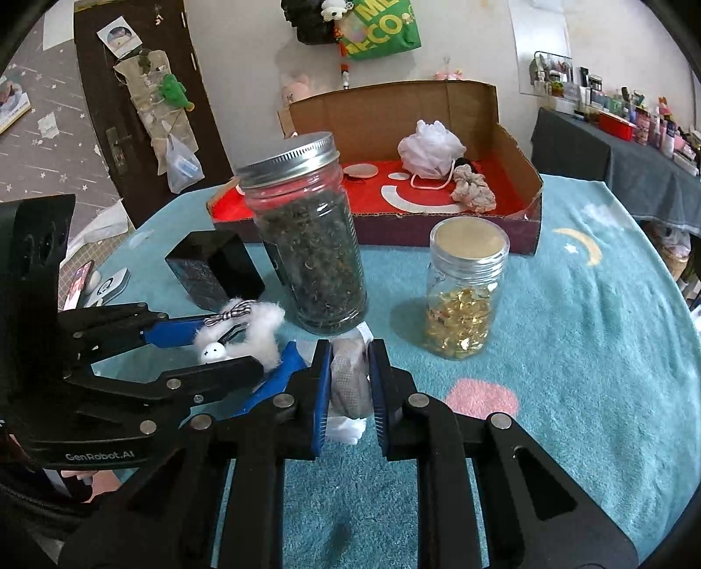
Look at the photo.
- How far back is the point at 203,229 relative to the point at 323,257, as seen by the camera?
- 0.246 metres.
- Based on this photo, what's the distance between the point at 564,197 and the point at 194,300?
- 0.475 metres.
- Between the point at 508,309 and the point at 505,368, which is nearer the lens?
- The point at 505,368.
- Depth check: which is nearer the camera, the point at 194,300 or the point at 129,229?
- The point at 194,300.
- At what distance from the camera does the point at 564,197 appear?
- 0.275 metres.
